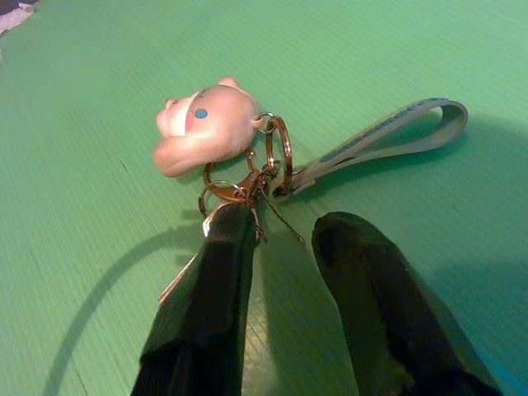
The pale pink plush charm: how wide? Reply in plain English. About 0.024 meters across.
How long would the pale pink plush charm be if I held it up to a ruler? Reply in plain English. Roughly 0.039 meters.
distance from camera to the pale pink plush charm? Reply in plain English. 0.114 meters, roughly.
